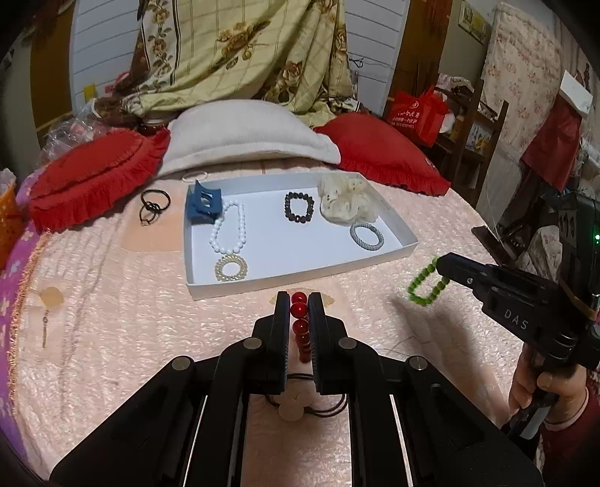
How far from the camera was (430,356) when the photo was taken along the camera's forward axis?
23.3 cm

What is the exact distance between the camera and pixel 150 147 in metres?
0.38

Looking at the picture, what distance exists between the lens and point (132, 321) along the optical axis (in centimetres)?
21.1

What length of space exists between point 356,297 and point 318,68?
3.217ft

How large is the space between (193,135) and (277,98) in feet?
2.21

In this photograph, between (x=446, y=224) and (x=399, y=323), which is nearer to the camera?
(x=399, y=323)

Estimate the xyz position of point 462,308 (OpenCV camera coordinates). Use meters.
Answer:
(0.267, 0.102, 0.290)

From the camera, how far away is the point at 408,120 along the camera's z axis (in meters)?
1.02

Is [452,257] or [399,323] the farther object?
[399,323]

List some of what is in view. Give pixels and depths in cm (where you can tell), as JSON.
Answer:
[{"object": "red bracelet", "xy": [300, 322]}, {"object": "bedspread", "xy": [113, 318], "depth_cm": 20.6}]

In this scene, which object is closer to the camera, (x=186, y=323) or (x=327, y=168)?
(x=186, y=323)

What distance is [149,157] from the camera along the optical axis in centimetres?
36.5

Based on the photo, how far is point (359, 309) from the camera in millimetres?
274

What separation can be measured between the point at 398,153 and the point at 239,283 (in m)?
0.51

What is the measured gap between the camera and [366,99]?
111.1 centimetres

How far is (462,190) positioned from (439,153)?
315 mm

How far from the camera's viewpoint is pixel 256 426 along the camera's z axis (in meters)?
0.17

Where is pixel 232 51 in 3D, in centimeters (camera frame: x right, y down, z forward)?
(-25.8, -78.0, 66.1)
